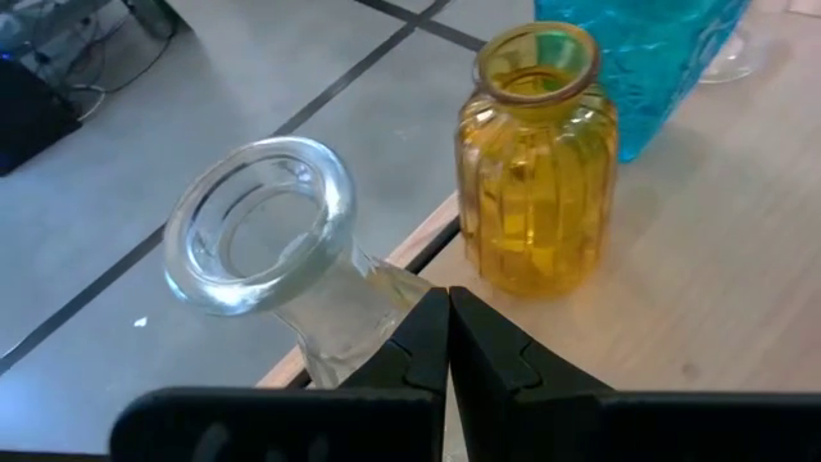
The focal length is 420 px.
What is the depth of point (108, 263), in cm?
153.0
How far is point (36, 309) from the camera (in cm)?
149.6
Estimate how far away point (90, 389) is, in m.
1.279
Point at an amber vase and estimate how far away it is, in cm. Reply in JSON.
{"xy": [536, 134], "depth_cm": 12.5}
